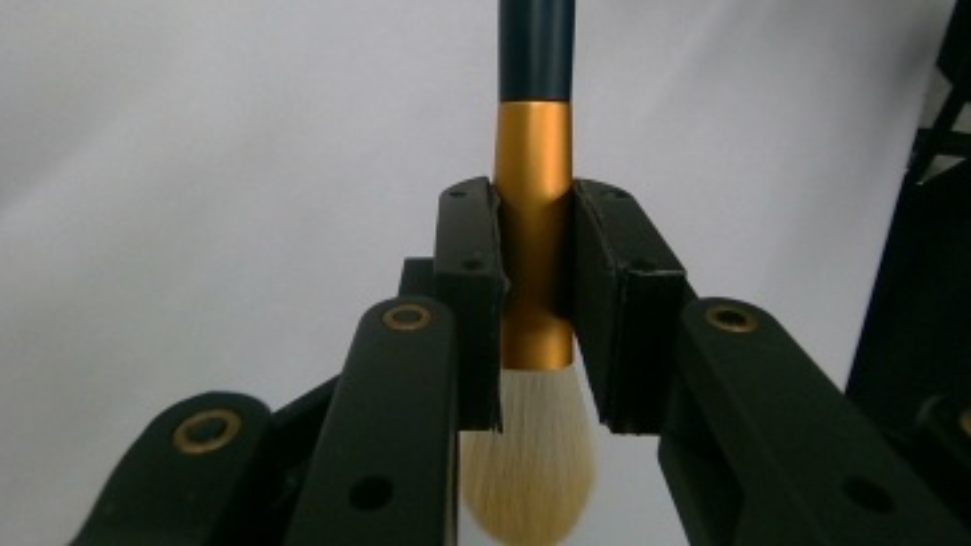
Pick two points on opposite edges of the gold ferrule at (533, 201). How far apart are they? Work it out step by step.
Actual span ≈ 4.0 cm
Edges: (533, 103), (533, 368)
Apparent span = 368 - 103 = 265 px
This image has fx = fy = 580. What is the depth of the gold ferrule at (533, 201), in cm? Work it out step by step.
Depth = focal length × actual span / apparent span = 580 × 4.0 / 265 = 8.8 cm
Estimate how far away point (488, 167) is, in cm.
21.4
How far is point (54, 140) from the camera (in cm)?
16.8
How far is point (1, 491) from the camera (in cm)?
14.2
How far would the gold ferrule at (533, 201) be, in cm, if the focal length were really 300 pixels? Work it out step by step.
Depth = focal length × actual span / apparent span = 300 × 4.0 / 265 = 4.5 cm
